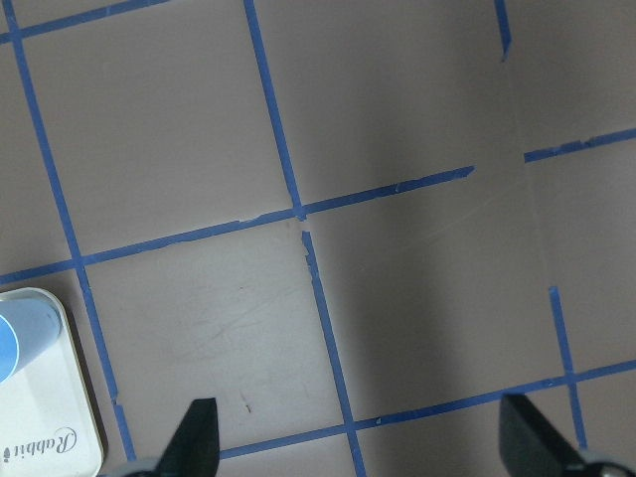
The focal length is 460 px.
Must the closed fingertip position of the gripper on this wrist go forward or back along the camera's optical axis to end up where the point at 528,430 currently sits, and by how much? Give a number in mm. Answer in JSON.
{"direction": "back", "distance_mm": 36}

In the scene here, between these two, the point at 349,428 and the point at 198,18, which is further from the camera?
the point at 349,428

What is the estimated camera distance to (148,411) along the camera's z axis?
1.641 ft

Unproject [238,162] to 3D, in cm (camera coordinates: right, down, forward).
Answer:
(-8.4, -8.0, 47.6)

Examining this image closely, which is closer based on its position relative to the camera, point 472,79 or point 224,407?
point 472,79

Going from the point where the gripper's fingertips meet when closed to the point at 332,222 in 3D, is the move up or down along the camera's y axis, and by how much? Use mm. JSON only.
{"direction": "up", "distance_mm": 77}

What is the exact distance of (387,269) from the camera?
48.3 centimetres

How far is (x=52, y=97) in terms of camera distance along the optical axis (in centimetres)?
47.2

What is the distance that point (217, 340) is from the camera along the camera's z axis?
492 mm

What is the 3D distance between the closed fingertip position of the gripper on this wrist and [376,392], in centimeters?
35.4

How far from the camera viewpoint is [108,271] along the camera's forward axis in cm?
48.7

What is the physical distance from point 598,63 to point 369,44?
9.15 inches

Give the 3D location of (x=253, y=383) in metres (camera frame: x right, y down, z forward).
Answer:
(-0.072, 0.154, 0.496)

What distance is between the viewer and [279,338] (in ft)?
1.61

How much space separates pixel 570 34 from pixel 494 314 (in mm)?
294

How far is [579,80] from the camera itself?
46.5 cm

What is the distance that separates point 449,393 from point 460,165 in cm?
24.2

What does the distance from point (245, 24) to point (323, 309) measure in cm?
30.2

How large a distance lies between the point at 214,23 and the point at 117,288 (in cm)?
29.2

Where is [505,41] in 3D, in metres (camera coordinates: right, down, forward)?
(0.185, -0.200, 0.462)

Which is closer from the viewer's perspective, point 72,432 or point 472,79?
point 472,79

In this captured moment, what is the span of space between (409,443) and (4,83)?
0.57m

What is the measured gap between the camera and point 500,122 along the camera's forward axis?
1.539 ft

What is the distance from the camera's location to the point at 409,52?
0.46 metres

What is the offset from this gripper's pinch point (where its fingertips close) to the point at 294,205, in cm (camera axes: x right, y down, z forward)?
(-4.0, -9.4, 31.9)
